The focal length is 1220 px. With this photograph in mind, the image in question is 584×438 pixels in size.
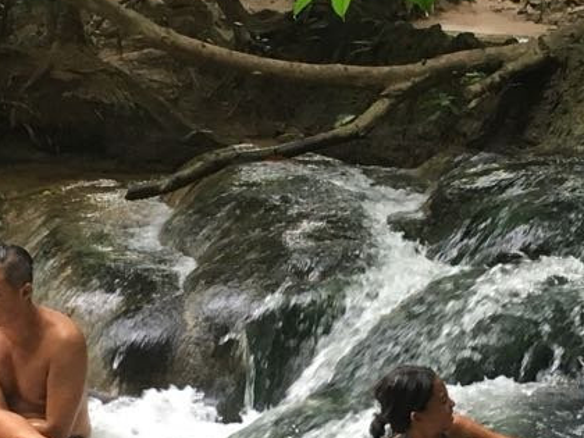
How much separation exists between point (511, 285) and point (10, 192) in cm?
378

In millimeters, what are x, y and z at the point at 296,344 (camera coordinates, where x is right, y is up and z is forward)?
(23, -588, 5737)

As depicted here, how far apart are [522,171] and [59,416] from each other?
10.3 feet

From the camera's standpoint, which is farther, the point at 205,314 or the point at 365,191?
the point at 365,191

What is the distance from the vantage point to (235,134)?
29.0 ft

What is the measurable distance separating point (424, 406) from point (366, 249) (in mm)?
2420

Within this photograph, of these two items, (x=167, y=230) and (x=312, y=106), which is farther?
(x=312, y=106)

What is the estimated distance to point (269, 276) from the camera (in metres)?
6.04

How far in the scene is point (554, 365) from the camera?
5.02 meters

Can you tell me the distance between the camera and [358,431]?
466cm

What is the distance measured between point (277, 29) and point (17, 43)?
1.84 meters

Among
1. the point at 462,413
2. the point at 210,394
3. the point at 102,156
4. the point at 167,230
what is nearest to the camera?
the point at 462,413

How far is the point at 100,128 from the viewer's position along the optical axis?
28.4 feet

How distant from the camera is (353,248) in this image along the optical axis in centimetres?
620

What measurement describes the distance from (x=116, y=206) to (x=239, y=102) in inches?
74.8

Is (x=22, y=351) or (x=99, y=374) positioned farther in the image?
(x=99, y=374)

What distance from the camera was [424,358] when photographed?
17.2 feet

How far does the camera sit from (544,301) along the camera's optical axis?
5.22 m

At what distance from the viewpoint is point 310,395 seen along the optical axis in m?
5.34

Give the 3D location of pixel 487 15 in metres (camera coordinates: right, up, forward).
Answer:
(1.99, 2.05, 12.50)

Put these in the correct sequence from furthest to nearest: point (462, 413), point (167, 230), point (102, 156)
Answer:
point (102, 156) → point (167, 230) → point (462, 413)

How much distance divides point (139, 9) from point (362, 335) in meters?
4.56

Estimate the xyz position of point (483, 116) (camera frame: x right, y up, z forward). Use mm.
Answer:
(1226, 658, 7850)
